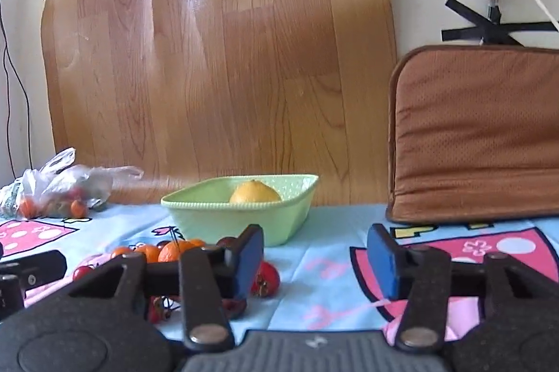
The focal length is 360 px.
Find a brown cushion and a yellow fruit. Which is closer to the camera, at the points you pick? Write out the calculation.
Brown cushion: pixel (496, 133), depth ~ 49.3 cm
Yellow fruit: pixel (251, 191), depth ~ 41.2 cm
Comparison: 41.2 < 49.3
Closer to the camera: yellow fruit
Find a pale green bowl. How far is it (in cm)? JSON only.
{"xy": [201, 211], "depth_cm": 37.2}
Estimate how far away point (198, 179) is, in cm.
62.3
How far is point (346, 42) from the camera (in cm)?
51.7
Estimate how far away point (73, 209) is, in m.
0.50
